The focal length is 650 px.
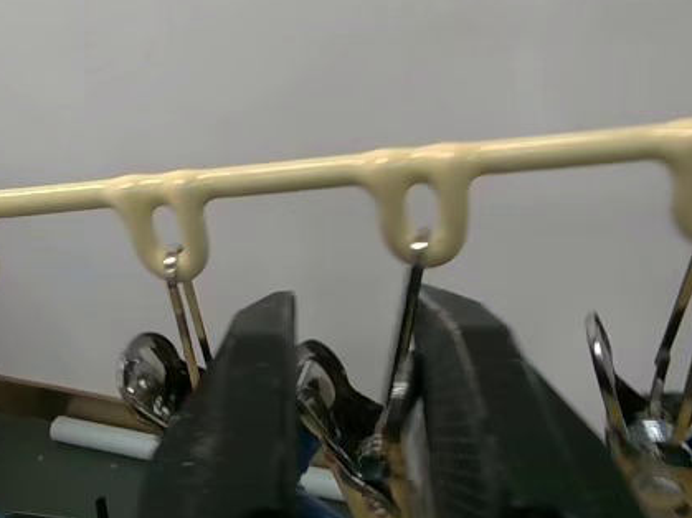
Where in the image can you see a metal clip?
(383, 500)

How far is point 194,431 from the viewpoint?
6.9cm

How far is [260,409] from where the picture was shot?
0.071m

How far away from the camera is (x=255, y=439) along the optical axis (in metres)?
0.068

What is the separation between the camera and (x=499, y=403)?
0.074 metres
